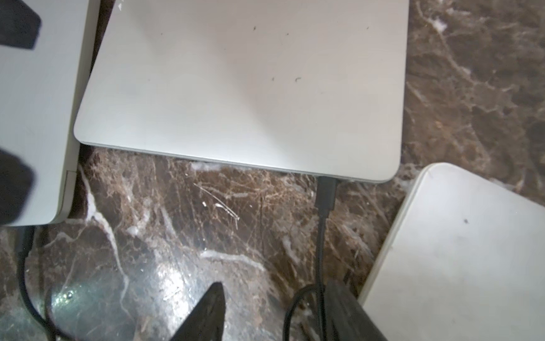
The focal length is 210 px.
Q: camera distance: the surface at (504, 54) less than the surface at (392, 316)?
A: no
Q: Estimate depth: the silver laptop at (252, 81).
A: 130 millimeters
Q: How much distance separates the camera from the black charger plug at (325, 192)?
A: 111 millimeters
